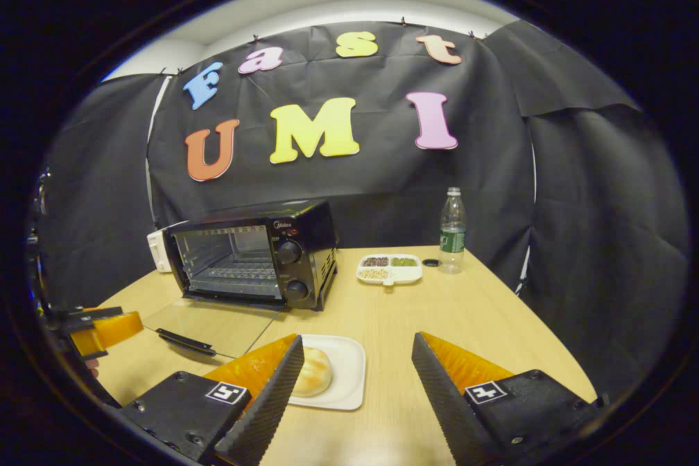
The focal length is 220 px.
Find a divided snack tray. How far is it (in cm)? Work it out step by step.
Location: (389, 270)
Endpoints: (356, 270), (422, 270)
Size in the image = 422 − 356 = 66 px
Physical size ≈ 16.3 cm
Distance = focal length × physical size / size in the image = 220 × 16.3 / 66 = 54.3 cm
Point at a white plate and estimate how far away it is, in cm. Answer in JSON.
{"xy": [344, 381], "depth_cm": 24.1}
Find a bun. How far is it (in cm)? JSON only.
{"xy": [313, 372], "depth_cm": 22.7}
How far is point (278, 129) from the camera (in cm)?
72.3
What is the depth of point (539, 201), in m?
0.62
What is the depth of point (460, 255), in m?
0.48
